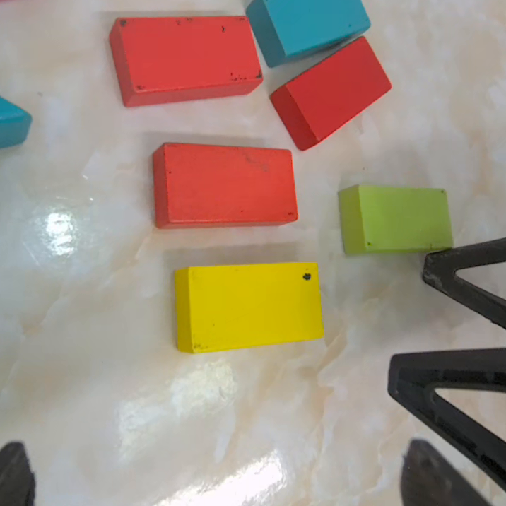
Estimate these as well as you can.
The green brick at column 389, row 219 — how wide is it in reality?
2.9 cm
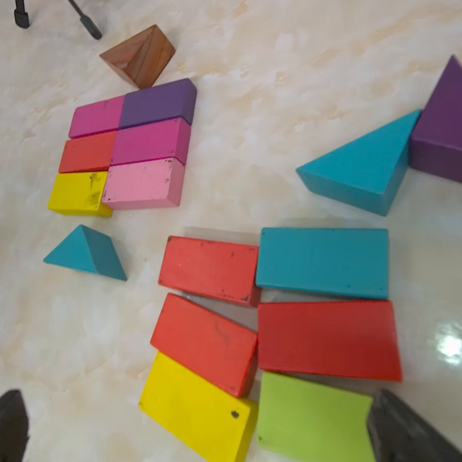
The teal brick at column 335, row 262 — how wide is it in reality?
2.9 cm
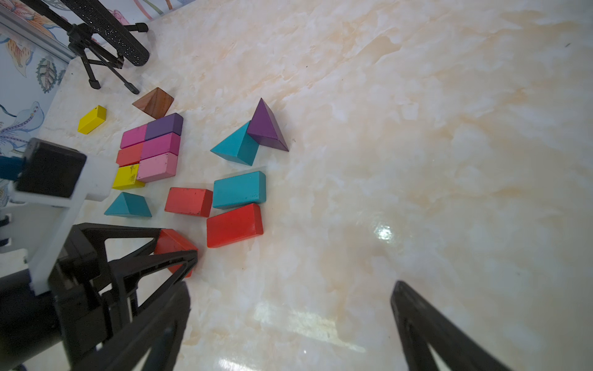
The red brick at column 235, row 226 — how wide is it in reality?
3.1 cm
